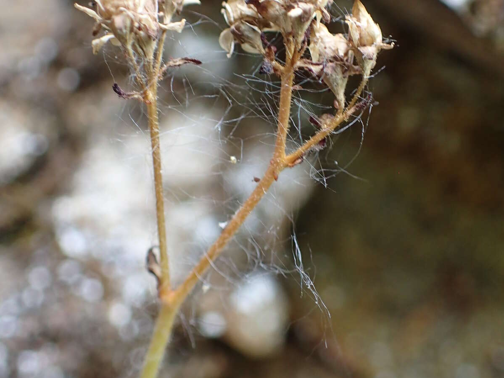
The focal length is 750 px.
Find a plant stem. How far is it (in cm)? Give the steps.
Pixel: (158, 185)
Endpoints: (152, 77), (164, 292)
Span in pixels = √((164 − 152)² + (292 − 77)²) = 215 px
Real span ≈ 2.1 cm
Depth = focal length × real span ÷ span in pixels = 750 × 2.1 ÷ 215 = 7.3 cm
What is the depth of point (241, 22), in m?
0.07
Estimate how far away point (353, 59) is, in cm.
7.0
